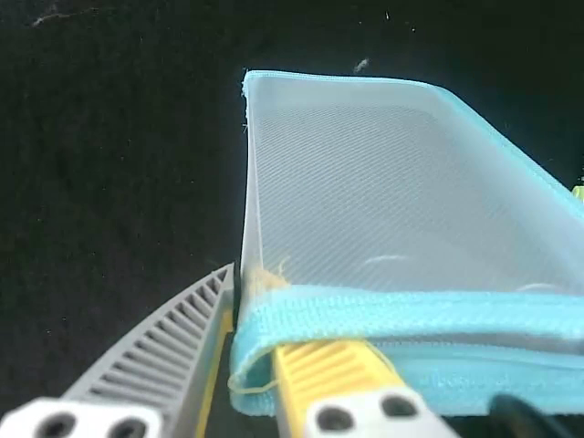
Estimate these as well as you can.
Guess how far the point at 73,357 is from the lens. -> 27.2 centimetres
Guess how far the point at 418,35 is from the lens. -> 27.7 centimetres
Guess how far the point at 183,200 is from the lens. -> 27.4 centimetres
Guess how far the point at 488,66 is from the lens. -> 27.6 centimetres
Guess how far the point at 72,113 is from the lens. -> 27.8 centimetres
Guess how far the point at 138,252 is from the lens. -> 27.3 centimetres
